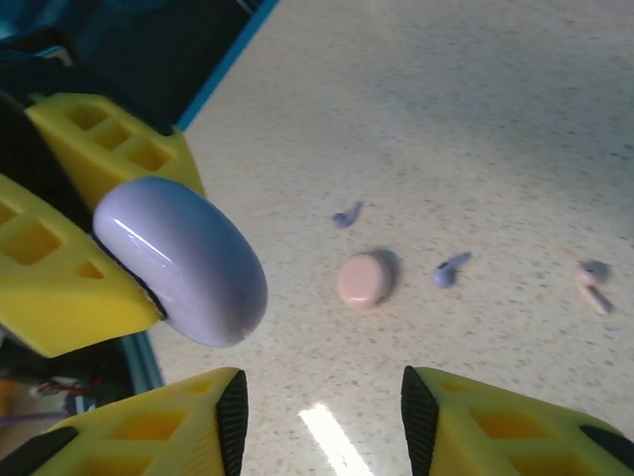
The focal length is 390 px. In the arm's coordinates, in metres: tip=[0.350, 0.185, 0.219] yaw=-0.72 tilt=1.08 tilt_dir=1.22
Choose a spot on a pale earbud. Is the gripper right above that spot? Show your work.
Pale earbud: pixel (592, 288)
Where the gripper would land: (511, 426)
Gap right in the picture ≈ 0.067 m
Gap up in the picture ≈ 0.076 m
Picture right, in the arm's axes = (cos(yaw), sin(yaw)) = (cos(-0.72), sin(-0.72)) = (0.752, -0.659)
Picture up, in the arm's axes = (-sin(yaw), cos(yaw)) = (0.659, 0.752)
Move = gap right × picture right + gap up × picture up = 0.067 × (0.752, -0.659) + 0.076 × (0.659, 0.752) = (0.100, 0.013) m
Goal = tip + move = (0.350, 0.185) + (0.100, 0.013) = (0.450, 0.198) m
Distance to move = √(0.100² + 0.013²) = 0.101 m
Lined up (within 0.02 m)? 0.101 ≥ 0.02, so no
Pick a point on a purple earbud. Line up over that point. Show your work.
Purple earbud: pixel (346, 215)
Where the gripper would land: (511, 426)
Gap right in the picture ≈ -0.108 m
Gap up in the picture ≈ 0.195 m
Picture right, in the arm's axes = (cos(yaw), sin(yaw)) = (cos(-0.72), sin(-0.72)) = (0.752, -0.659)
Picture up, in the arm's axes = (-sin(yaw), cos(yaw)) = (0.659, 0.752)
Move = gap right × picture right + gap up × picture up = -0.108 × (0.752, -0.659) + 0.195 × (0.659, 0.752) = (0.047, 0.218) m
Goal = tip + move = (0.350, 0.185) + (0.047, 0.218) = (0.397, 0.403) m
Distance to move = √(0.047² + 0.218²) = 0.223 m
Lined up before moving (within 0.02 m)? 0.223 ≥ 0.02, so no
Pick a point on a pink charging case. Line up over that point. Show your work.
Pink charging case: pixel (362, 280)
Where the gripper would land: (511, 426)
Gap right in the picture ≈ -0.087 m
Gap up in the picture ≈ 0.115 m
Picture right, in the arm's axes = (cos(yaw), sin(yaw)) = (cos(-0.72), sin(-0.72)) = (0.752, -0.659)
Picture up, in the arm's axes = (-sin(yaw), cos(yaw)) = (0.659, 0.752)
Move = gap right × picture right + gap up × picture up = -0.087 × (0.752, -0.659) + 0.115 × (0.659, 0.752) = (0.010, 0.144) m
Goal = tip + move = (0.350, 0.185) + (0.010, 0.144) = (0.360, 0.329) m
Distance to move = √(0.010² + 0.144²) = 0.144 m
Lined up before moving (within 0.02 m)? 0.144 ≥ 0.02, so no
